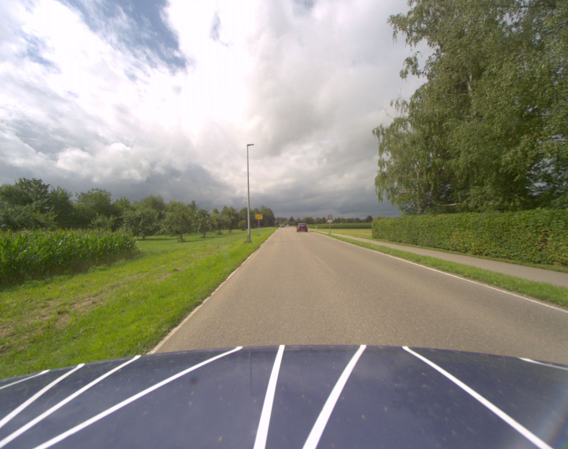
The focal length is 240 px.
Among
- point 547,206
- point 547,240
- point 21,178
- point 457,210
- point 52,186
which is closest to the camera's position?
point 547,240

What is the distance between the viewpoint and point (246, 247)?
16781mm

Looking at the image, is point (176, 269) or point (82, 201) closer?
point (176, 269)

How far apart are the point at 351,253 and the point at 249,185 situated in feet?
34.9

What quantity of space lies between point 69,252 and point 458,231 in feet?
64.8

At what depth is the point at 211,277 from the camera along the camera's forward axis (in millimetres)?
7506

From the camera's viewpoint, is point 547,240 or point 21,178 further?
point 21,178

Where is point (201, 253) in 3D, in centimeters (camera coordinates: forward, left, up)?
(1533, 529, -183)

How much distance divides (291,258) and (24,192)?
53.4 meters

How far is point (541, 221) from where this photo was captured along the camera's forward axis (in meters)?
9.84

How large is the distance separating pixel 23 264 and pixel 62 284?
1.85 meters

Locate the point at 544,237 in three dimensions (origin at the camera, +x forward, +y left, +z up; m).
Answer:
(9.74, -10.49, -0.52)

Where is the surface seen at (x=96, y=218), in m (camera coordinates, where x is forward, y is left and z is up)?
(49.76, 38.95, 1.32)

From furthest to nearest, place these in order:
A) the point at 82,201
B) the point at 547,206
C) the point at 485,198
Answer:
1. the point at 82,201
2. the point at 485,198
3. the point at 547,206

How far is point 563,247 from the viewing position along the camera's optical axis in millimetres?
9009

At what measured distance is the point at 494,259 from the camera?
39.5 ft

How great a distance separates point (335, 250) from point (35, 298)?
1192cm

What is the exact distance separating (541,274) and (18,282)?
62.0ft

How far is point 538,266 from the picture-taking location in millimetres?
9927

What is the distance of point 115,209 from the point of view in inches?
2181

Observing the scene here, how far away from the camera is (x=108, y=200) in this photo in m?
52.9

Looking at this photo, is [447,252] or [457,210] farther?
[457,210]

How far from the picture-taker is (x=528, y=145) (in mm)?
10004
